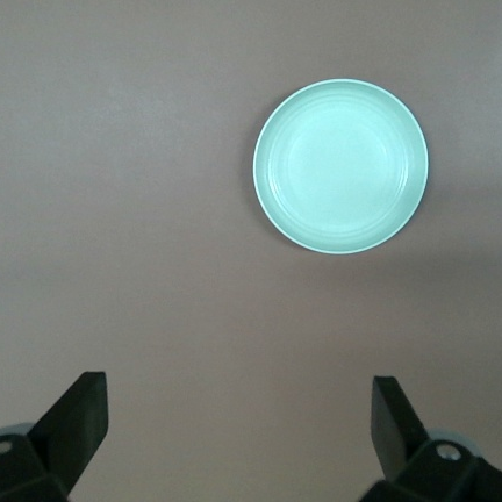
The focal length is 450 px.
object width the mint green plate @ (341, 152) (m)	0.20
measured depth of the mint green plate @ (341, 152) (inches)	21
